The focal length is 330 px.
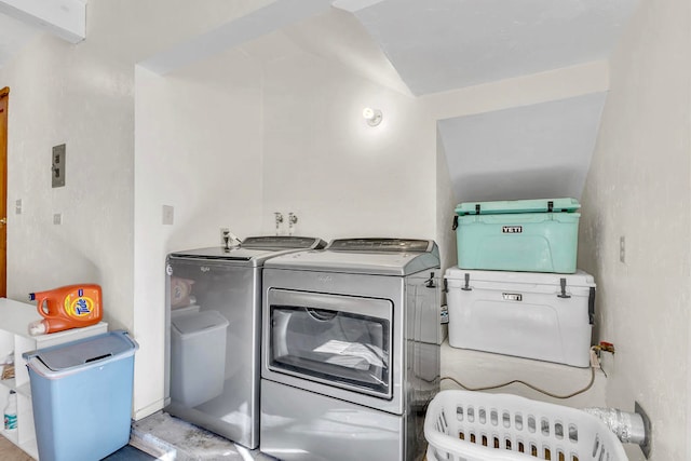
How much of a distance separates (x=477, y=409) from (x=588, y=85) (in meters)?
1.71

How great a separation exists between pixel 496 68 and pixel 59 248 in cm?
310

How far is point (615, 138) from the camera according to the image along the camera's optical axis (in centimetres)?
155

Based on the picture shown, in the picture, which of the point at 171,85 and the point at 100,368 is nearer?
the point at 100,368

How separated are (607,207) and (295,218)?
6.59ft

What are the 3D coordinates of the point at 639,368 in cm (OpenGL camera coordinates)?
(106, -50, -120)

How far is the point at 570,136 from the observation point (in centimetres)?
197

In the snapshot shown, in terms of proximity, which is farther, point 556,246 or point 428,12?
point 556,246

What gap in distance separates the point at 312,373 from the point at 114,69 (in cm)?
215

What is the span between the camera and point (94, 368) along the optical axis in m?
1.66

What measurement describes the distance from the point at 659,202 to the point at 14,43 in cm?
427

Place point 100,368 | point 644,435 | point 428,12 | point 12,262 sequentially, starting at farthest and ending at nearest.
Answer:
1. point 12,262
2. point 100,368
3. point 428,12
4. point 644,435

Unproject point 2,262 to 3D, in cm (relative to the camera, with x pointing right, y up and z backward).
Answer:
(-312, -29, -302)

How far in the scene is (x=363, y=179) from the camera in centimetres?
240

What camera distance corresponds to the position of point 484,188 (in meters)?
2.45

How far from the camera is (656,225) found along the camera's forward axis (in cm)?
106

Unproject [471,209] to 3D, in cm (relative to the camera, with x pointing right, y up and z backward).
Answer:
(77, 13, -204)

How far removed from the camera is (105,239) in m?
2.09

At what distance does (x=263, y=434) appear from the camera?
1729 millimetres

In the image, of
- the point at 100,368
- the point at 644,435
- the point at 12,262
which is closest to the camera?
the point at 644,435

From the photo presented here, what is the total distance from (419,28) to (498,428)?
5.89 ft

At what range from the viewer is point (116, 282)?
2.03 metres
